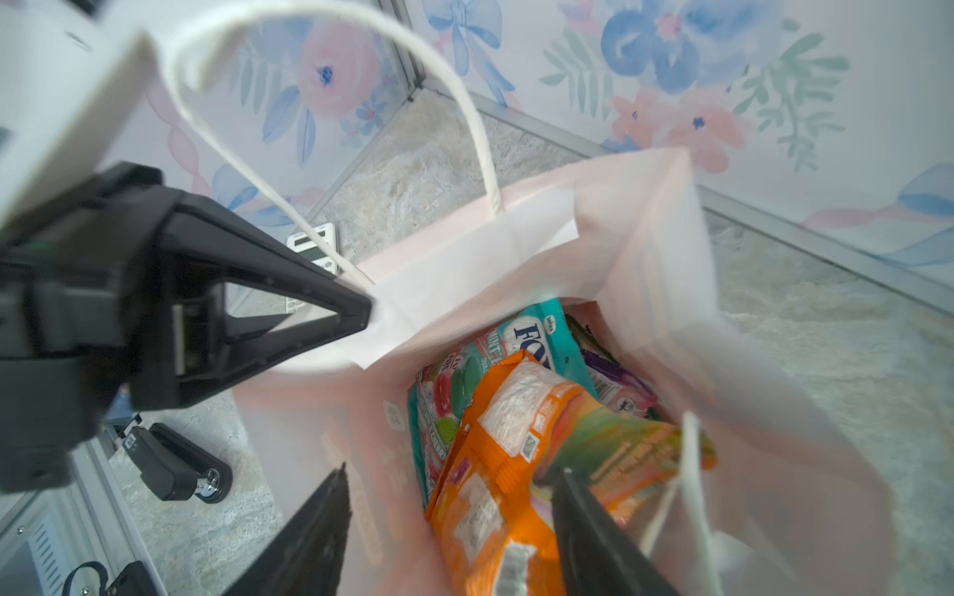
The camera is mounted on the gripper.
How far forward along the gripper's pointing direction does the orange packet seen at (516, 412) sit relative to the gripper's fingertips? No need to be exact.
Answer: 7 cm
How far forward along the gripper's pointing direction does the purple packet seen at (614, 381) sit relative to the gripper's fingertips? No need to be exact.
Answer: 11 cm
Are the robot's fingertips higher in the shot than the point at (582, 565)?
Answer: yes
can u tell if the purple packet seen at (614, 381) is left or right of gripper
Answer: right
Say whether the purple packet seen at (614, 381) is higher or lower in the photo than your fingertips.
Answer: higher
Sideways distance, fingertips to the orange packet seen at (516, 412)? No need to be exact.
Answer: 4 cm right
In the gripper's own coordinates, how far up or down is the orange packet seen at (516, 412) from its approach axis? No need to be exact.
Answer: 5 cm down
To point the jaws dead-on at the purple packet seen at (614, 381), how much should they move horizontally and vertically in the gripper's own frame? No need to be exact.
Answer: 11 cm right, 6 cm down
